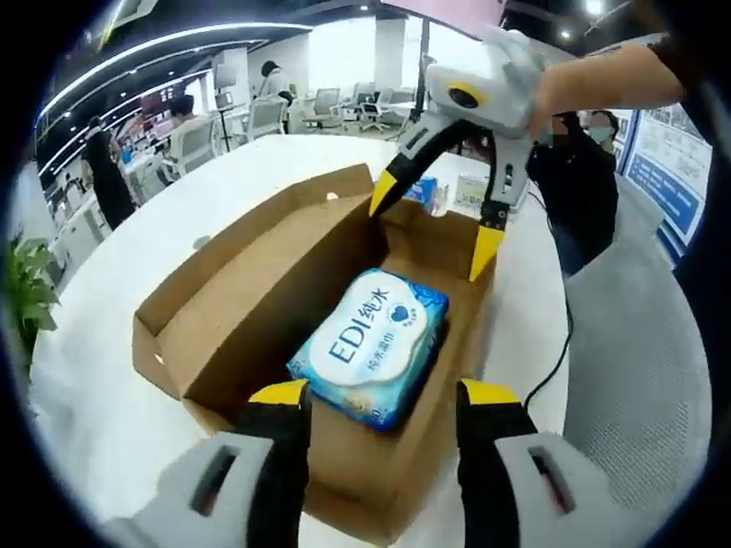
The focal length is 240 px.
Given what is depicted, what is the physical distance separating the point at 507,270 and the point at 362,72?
15.960 ft

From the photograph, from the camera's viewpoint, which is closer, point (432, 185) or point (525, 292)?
point (525, 292)

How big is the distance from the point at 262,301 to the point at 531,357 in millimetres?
280

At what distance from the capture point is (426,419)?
18.5cm

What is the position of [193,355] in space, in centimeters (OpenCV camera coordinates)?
(-14.0, 5.9, 13.4)

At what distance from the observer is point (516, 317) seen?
26.6cm

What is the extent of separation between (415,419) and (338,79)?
5125 mm

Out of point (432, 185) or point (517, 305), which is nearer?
point (517, 305)

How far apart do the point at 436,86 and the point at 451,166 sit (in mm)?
542

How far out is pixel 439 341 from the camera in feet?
0.79

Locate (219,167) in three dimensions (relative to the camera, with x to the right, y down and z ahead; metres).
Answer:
(-0.565, -0.390, 0.649)

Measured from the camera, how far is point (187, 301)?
221mm

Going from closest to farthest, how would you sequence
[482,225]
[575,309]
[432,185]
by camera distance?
[482,225]
[575,309]
[432,185]

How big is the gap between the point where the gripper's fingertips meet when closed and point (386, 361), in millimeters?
43

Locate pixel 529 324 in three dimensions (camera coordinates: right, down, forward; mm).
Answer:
(189, 59, 259)

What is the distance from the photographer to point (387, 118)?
349.0cm

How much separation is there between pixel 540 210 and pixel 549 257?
194mm

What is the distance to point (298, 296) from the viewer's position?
0.657ft

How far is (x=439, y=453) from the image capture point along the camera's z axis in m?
0.16

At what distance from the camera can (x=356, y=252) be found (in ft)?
0.90

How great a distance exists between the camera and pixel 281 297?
182 millimetres

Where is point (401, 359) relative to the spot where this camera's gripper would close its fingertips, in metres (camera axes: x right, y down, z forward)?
(0.018, 0.008, 0.043)

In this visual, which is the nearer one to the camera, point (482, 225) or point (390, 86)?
point (482, 225)

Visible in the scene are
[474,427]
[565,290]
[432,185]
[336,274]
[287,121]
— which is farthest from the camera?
[287,121]

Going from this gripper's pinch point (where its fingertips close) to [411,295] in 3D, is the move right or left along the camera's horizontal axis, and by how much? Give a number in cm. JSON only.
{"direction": "right", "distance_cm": 3.0}

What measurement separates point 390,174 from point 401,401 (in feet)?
0.63

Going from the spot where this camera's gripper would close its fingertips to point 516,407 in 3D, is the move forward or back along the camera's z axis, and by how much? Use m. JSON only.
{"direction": "back", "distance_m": 0.054}
